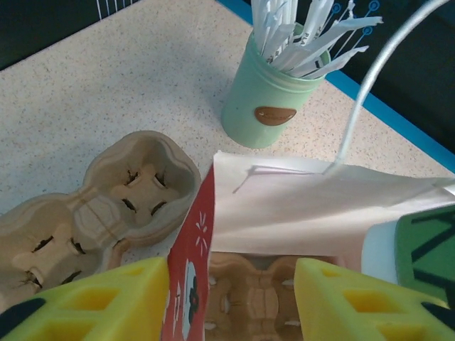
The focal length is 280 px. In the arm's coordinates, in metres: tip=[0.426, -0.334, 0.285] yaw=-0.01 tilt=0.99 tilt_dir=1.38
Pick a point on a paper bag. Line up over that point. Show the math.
Paper bag: pixel (320, 206)
Going straight down, the gripper lands at: (211, 282)
Error right in the picture ≈ 0.072 m
Error up in the picture ≈ 0.050 m
Picture right, in the arm's axes = (cos(yaw), sin(yaw)) = (cos(-0.01), sin(-0.01)) = (1.000, -0.010)
Picture up, in the arm's axes = (-sin(yaw), cos(yaw)) = (0.010, 1.000)
Move = error right × picture right + error up × picture up = 0.072 × (1.000, -0.010) + 0.050 × (0.010, 1.000) = (0.072, 0.049) m
New position = tip + move = (0.426, -0.334) + (0.072, 0.049) = (0.498, -0.285) m
Length of the move = √(0.072² + 0.049²) = 0.087 m
Lined up before moving (within 0.02 m)? 0.087 ≥ 0.02, so no
